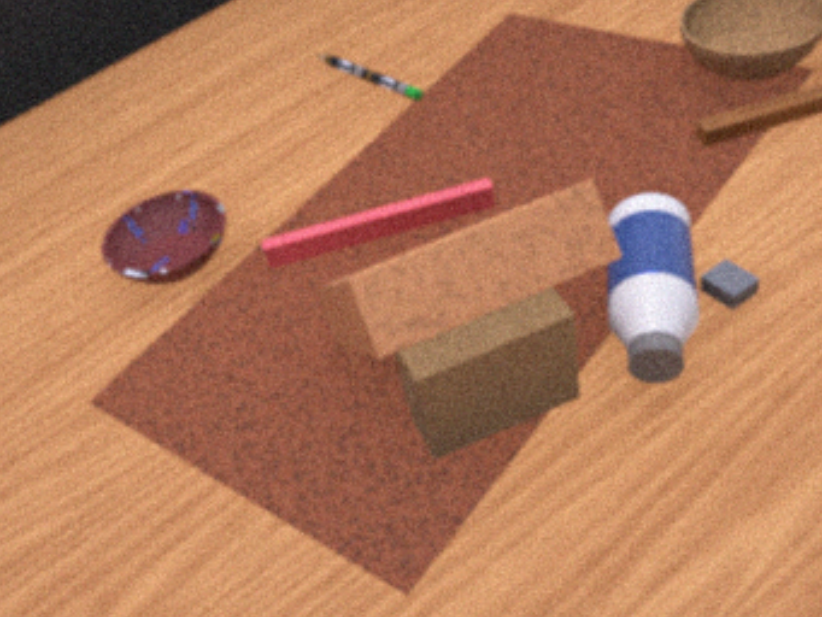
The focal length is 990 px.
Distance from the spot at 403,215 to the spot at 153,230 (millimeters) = 200
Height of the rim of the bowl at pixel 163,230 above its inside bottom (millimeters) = 24
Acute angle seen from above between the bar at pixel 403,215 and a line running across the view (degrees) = 12
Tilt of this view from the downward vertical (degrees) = 46
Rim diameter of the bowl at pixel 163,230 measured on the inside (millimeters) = 87
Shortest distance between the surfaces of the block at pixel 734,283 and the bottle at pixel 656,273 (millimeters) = 7
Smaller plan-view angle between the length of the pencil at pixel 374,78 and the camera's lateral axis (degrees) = 45
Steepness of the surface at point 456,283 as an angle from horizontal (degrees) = 49
